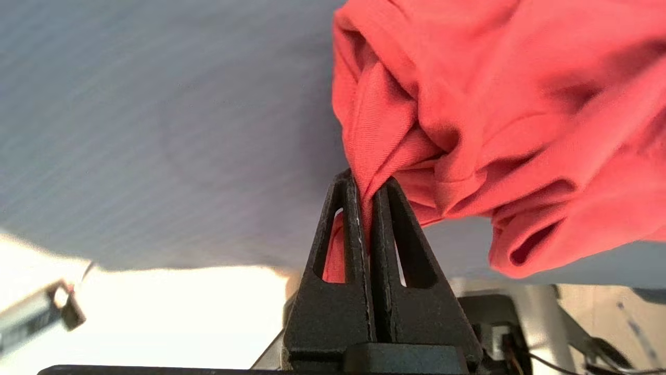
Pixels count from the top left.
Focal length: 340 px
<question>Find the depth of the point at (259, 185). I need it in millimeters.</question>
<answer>185 millimeters</answer>
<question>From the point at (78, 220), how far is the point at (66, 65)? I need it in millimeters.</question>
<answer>82 millimeters</answer>
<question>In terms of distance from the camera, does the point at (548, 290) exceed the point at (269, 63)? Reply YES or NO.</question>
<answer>YES</answer>
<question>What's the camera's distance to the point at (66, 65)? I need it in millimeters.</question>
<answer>167 millimeters</answer>
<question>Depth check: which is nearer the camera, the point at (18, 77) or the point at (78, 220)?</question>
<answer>The point at (18, 77)</answer>
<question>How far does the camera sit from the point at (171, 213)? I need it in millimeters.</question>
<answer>188 millimeters</answer>
